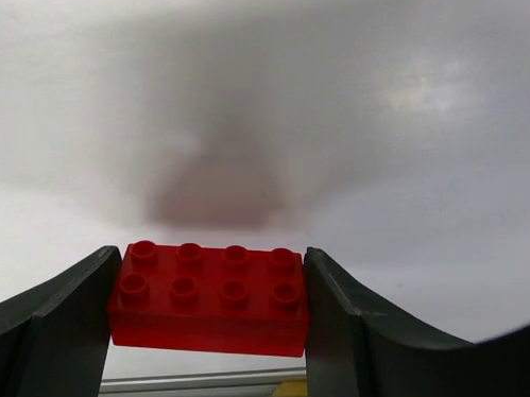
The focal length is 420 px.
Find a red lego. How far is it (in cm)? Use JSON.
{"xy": [188, 296], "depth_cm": 12.6}
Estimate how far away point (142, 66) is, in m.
0.136
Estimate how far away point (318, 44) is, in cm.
12.9
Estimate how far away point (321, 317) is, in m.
0.101
